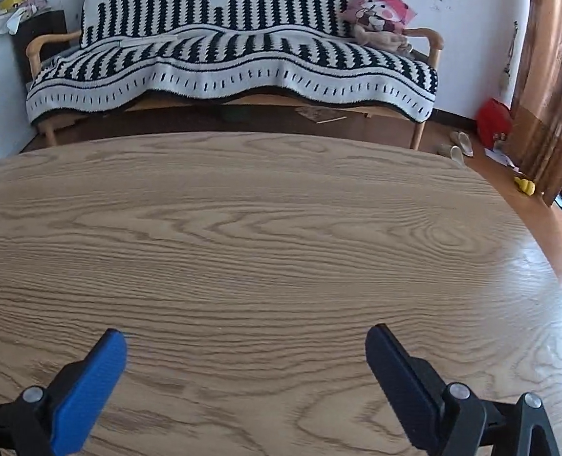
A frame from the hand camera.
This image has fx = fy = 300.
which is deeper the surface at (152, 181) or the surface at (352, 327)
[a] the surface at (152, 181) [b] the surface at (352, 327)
a
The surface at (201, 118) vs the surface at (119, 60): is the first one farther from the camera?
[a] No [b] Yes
b
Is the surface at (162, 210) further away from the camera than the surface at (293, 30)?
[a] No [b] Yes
a
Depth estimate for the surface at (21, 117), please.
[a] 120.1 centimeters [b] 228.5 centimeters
a
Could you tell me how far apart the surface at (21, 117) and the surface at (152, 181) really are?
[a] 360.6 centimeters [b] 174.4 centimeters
b
